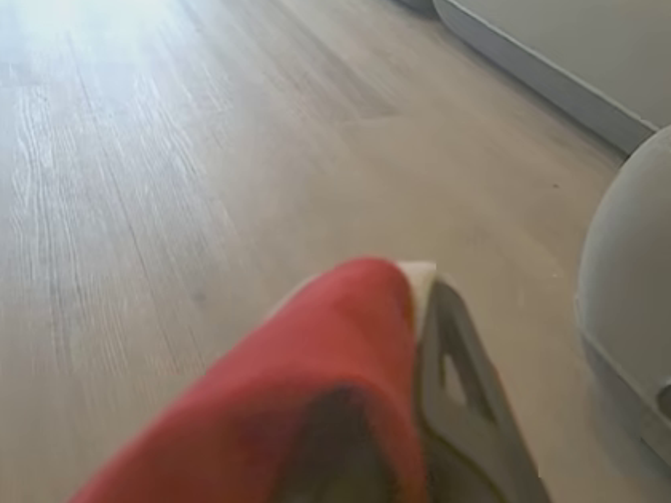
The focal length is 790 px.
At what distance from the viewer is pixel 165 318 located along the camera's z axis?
3.196ft

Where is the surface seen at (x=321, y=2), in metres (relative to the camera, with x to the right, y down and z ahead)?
(-0.038, -0.656, 2.033)

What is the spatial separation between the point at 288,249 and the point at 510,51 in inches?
29.68

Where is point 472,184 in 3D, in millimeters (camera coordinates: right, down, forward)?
(222, -111, 1264)

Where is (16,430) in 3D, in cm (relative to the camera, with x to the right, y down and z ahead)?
(-31.7, 17.8, 83.1)

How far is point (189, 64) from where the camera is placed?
1.642 meters

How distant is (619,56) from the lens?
1.249 m

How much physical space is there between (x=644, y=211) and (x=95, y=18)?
1529 mm

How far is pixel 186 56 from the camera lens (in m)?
1.689

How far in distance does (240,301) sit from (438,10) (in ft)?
3.589

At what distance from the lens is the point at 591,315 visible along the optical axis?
2.479ft

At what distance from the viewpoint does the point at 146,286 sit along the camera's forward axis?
1.027 meters

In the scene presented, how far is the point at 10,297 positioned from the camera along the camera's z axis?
1.008 meters

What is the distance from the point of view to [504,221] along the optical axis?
1173 mm

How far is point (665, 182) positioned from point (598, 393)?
31.4 cm

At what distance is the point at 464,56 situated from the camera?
175.4cm
